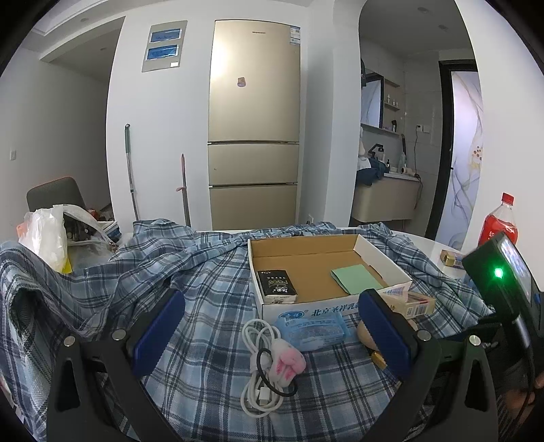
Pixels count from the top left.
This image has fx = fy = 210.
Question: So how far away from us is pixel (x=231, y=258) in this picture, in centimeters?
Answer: It's roughly 40.4 cm from the lens.

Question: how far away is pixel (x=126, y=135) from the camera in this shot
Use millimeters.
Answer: It's about 1238 mm away.

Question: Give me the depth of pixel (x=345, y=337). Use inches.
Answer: It's about 8.4 in away.

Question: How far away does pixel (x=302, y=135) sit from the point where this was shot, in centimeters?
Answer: 163.9 cm.

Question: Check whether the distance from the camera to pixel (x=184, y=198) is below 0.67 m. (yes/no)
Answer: No

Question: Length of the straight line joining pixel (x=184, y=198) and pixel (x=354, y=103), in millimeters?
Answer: Estimated: 1334 mm.

